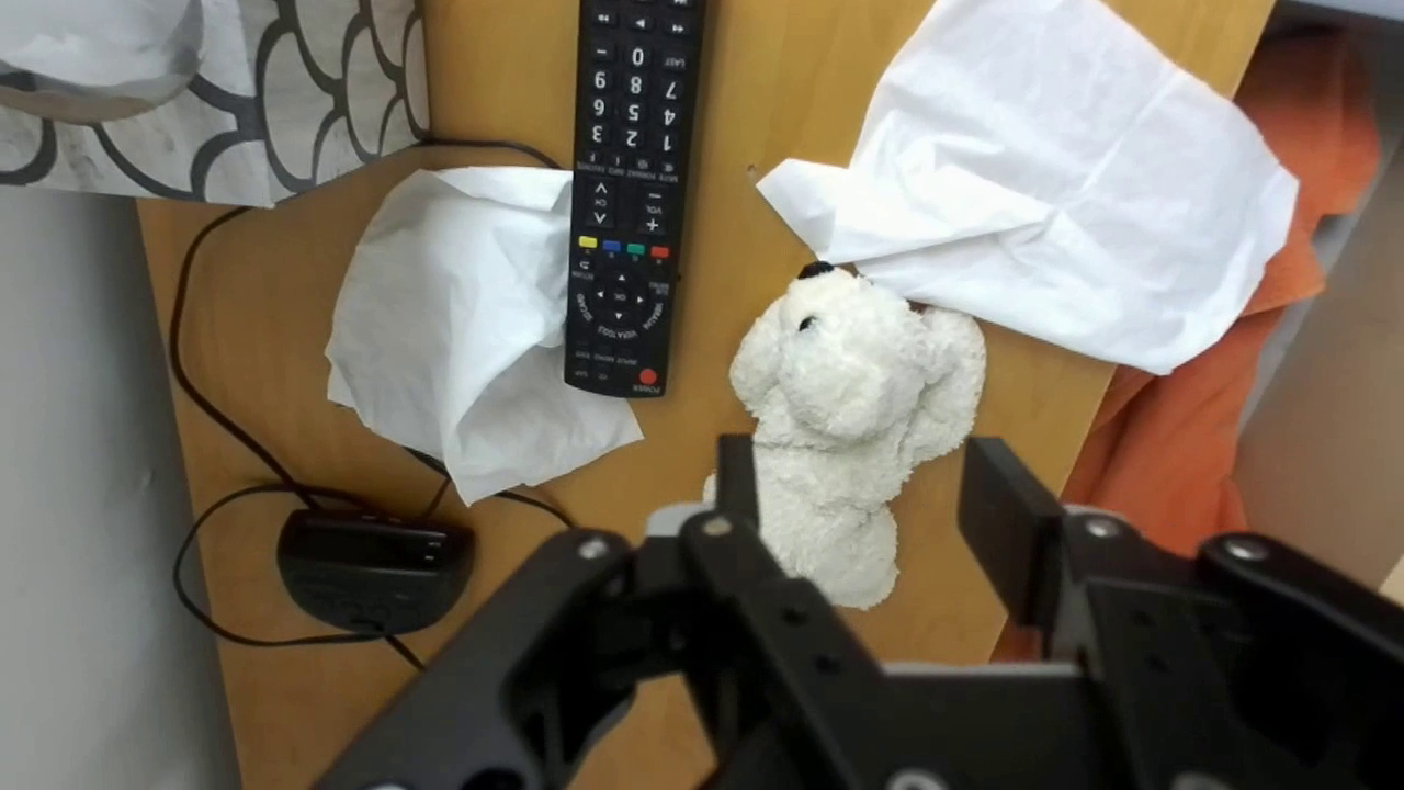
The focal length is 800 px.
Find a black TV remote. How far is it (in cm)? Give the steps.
Pixel: (626, 199)
Edges: (572, 195), (687, 200)
Span in pixels = √((687 - 572)² + (200 - 195)²) = 115 px
Actual span ≈ 5.0 cm
Distance = focal length × actual span / span in pixels = 800 × 5.0 / 115 = 34.8 cm
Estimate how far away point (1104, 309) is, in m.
0.36
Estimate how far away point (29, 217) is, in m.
0.36
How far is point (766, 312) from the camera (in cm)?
37.5
